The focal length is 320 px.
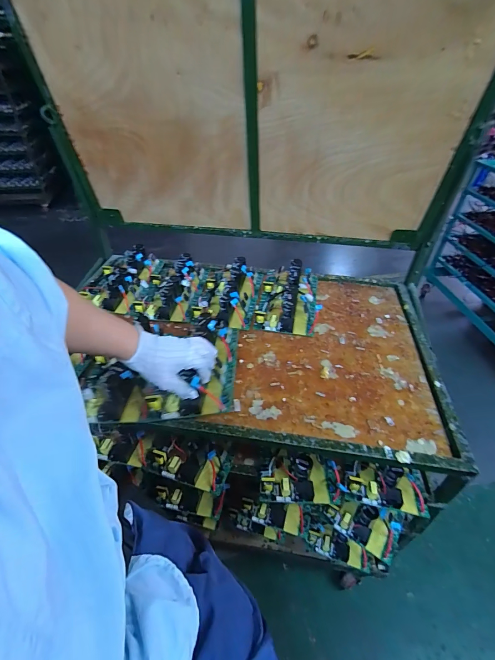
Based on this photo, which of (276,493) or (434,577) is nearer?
(276,493)

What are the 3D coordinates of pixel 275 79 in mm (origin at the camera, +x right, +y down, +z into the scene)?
(50, -451, 585)

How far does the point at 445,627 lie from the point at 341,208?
1.058 metres

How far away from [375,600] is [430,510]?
481 mm

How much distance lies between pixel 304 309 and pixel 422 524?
1.631 feet

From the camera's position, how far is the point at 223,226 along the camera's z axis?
0.877 metres

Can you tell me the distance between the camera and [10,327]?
0.221 m

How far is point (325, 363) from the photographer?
2.212ft

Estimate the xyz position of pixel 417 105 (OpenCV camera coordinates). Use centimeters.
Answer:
(30.3, -40.2, 58.1)

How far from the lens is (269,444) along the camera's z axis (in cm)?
53.2

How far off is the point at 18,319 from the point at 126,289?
613 mm

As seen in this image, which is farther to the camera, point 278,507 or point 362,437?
point 278,507

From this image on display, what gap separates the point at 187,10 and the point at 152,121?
19.4cm

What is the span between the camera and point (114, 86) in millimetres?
633

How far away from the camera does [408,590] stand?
0.867 meters

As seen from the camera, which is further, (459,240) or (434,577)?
(459,240)

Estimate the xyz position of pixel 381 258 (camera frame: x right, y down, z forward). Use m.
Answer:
(0.893, -0.479, 2.163)

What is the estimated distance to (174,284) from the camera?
815 millimetres

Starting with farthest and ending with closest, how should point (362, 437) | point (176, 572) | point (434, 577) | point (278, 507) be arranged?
1. point (434, 577)
2. point (278, 507)
3. point (362, 437)
4. point (176, 572)

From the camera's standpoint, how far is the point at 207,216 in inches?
33.72

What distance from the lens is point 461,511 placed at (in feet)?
3.262

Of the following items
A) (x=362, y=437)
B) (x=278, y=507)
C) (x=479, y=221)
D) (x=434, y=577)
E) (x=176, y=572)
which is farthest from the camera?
(x=479, y=221)

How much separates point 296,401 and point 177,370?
23.1cm
